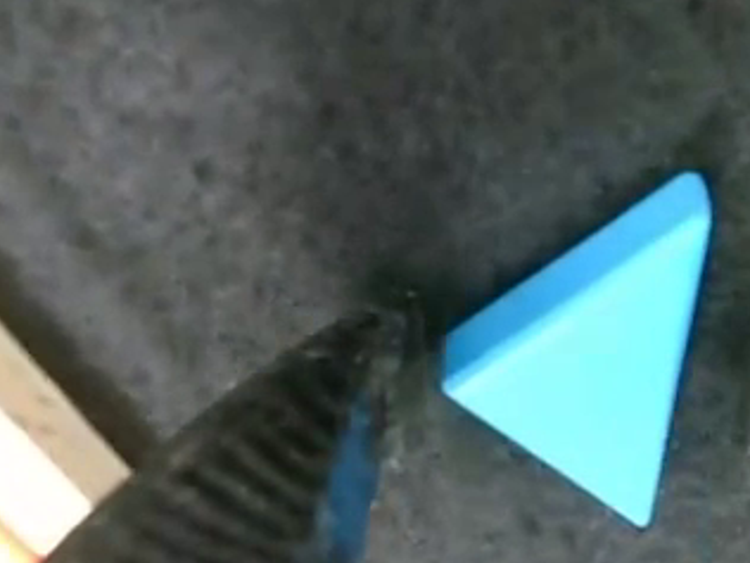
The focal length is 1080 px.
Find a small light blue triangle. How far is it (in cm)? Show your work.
Pixel: (604, 333)
Edge pixels: (481, 311), (686, 353)
Size in the image = √((686 − 481)² + (353 − 311)²) = 209 px
Real size ≈ 2.2 cm
Distance = focal length × real size / size in the image = 1080 × 2.2 / 209 = 11.4 cm
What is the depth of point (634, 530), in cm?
14.3
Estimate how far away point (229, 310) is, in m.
0.116
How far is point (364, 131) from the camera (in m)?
0.102
